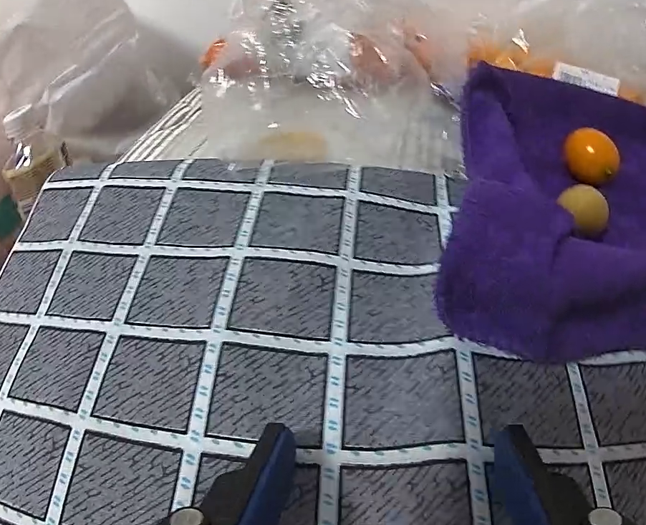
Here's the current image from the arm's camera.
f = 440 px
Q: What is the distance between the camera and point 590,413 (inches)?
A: roughly 4.7 in
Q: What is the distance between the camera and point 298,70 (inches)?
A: roughly 10.2 in
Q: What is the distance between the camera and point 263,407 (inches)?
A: roughly 5.1 in
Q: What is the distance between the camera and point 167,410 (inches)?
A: roughly 5.1 in
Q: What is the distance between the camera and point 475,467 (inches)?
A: roughly 4.3 in
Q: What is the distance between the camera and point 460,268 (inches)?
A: roughly 4.9 in
